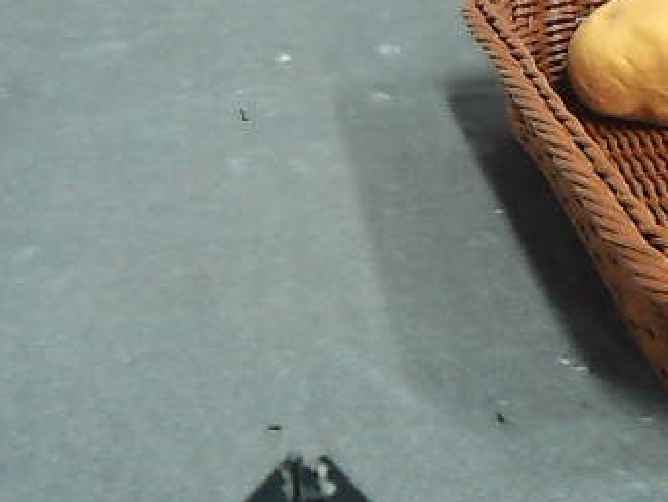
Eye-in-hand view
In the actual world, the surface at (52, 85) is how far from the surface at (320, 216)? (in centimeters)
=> about 21.4 centimeters
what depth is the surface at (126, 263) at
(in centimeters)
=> about 37.4 centimeters
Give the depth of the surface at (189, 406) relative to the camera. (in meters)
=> about 0.302 meters
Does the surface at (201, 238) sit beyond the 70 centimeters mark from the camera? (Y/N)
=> N
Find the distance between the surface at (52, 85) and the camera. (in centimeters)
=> about 53.0 centimeters
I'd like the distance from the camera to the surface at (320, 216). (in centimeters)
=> about 40.4 centimeters
